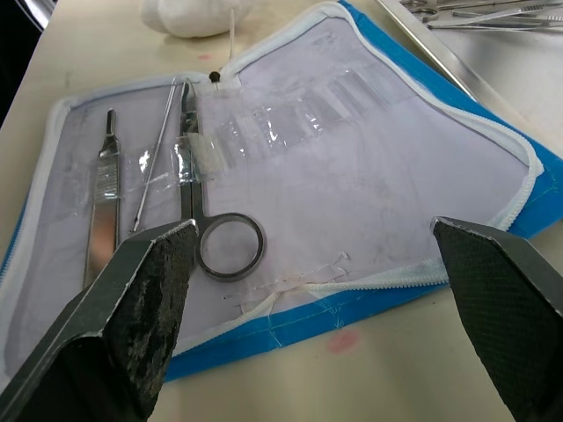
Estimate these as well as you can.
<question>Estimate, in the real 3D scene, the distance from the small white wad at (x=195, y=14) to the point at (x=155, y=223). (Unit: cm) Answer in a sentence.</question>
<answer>Measured in 3D, the distance from the small white wad at (x=195, y=14) to the point at (x=155, y=223) is 16.9 cm.</answer>
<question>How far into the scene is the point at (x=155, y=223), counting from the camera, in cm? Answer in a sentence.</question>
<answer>Measured from the camera, the point at (x=155, y=223) is 11.3 cm away.</answer>
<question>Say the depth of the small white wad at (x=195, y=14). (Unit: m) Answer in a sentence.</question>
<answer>The small white wad at (x=195, y=14) appears at a camera distance of 0.221 m.</answer>
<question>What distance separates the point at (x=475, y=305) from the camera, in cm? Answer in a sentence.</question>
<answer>The distance between the lens and the point at (x=475, y=305) is 8.2 cm.</answer>
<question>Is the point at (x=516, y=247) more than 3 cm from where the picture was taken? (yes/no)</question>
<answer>yes</answer>
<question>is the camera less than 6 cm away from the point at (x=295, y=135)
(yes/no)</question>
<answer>no</answer>
